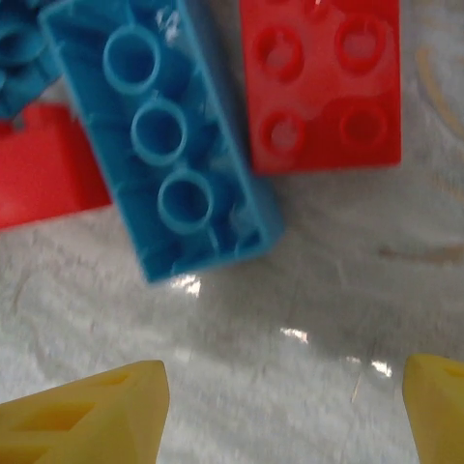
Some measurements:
Centering the tool tip on the red brick located at x=318, y=82 calls for a sideways translation of 0.7 cm to the right.
Relative to the gripper's fingertips, the upturned blue brick located at x=163, y=145 is positioned 2.7 cm to the left, 5.3 cm up and 1.6 cm forward.
The forward offset of the red brick located at x=318, y=82 from the gripper's fingertips along the approach axis is 1.3 cm.
To bring the jaws onto the red brick located at x=318, y=82 vertically in the wrist view, the gripper should travel 6.7 cm up.
